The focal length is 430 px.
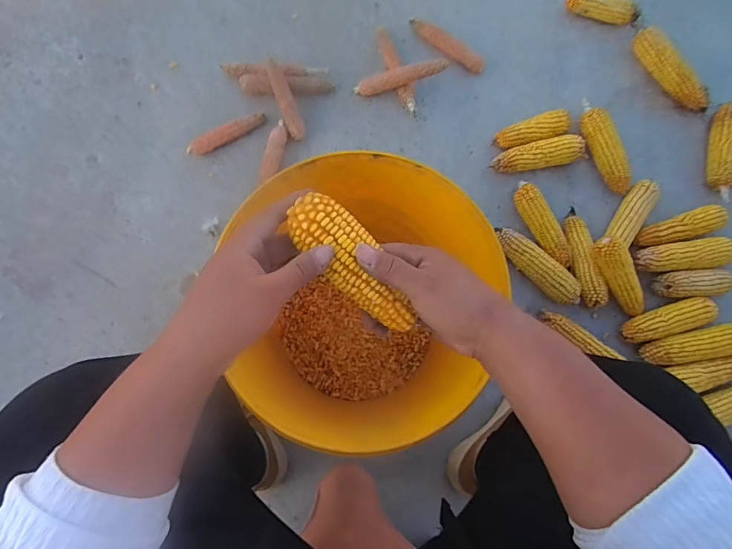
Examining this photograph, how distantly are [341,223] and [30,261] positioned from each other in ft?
2.33

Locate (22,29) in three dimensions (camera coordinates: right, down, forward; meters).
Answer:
(-0.654, -0.467, 0.813)

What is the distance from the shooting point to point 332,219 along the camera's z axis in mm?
305

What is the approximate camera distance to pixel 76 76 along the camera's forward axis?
0.81m

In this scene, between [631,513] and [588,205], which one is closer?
[631,513]

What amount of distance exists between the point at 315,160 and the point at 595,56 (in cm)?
75.5

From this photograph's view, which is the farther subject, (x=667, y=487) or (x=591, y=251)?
(x=591, y=251)

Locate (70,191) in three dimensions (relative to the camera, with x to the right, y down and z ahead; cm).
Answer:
(-52.9, -15.0, 76.5)

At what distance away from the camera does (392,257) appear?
0.29m

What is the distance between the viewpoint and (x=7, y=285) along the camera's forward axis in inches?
28.66

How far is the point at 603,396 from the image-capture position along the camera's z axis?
28.1 centimetres

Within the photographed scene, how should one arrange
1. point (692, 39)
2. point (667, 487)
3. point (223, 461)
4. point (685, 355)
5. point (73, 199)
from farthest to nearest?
point (692, 39)
point (73, 199)
point (685, 355)
point (223, 461)
point (667, 487)

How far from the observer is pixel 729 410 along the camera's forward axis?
2.133 ft

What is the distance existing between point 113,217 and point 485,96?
0.73 m

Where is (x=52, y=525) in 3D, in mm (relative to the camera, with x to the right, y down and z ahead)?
(-172, 138, 234)

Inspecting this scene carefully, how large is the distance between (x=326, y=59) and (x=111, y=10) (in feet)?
1.41

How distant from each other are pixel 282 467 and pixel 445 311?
0.50 meters

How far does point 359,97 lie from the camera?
0.83 meters

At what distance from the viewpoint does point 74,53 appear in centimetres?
81.0

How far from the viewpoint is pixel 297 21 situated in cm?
86.8

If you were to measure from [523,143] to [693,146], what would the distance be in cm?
34.3

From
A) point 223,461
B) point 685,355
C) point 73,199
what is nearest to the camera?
point 223,461
